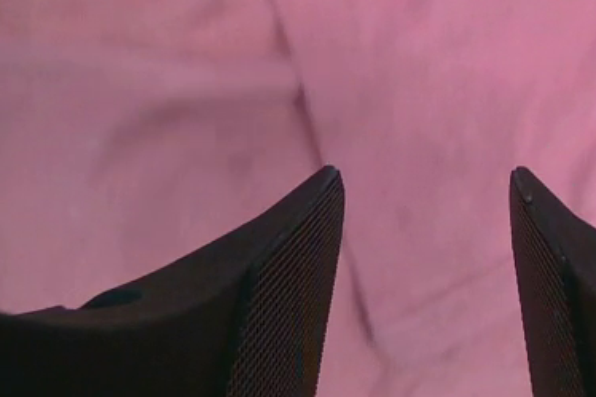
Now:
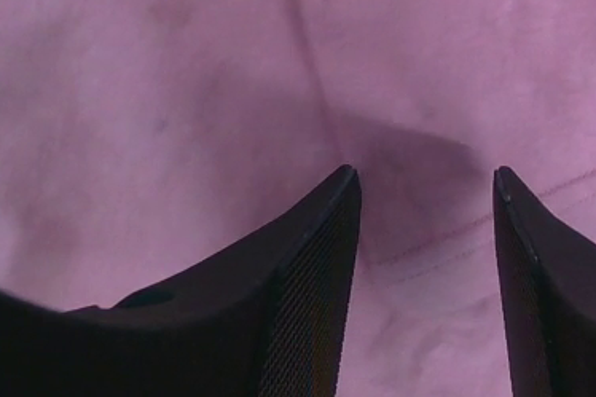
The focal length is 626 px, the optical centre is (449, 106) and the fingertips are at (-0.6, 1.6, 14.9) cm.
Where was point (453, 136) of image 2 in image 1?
[421, 234]
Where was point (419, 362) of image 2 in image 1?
out of view
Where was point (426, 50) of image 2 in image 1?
[400, 178]
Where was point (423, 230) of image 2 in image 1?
[410, 297]
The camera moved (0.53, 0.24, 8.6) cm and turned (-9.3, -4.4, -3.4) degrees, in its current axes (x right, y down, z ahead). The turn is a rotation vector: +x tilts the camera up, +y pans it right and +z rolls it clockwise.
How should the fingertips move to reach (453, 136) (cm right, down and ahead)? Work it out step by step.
Same point in image 1: (421, 234)
Lens distortion: small, but the shift is too small to rely on once the turn is undone
Depth by eye: about 16.0 cm
Right of the camera = (x - centre x) * depth / focal length = (453 - 449) * 16.0 / 626 = 0.1 cm
Down from the camera = (y - centre y) * depth / focal length = (136 - 106) * 16.0 / 626 = 0.8 cm
From the fingertips = (right, down, depth) - fingertips = (0.1, 0.8, 16.0) - (-0.6, 1.6, 14.9) = (0.7, -0.8, 1.1) cm
Between the fingers? maybe
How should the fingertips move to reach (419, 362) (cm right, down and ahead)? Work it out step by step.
Same point in image 1: out of view, so can't triangulate
Depth by eye: about 17.4 cm
Right of the camera = (x - centre x) * depth / focal length = (419 - 449) * 17.4 / 626 = -0.8 cm
Down from the camera = (y - centre y) * depth / focal length = (362 - 106) * 17.4 / 626 = 7.1 cm
From the fingertips = (right, down, depth) - fingertips = (-0.8, 7.1, 17.4) - (-0.6, 1.6, 14.9) = (-0.2, 5.5, 2.5) cm
Between the fingers? no
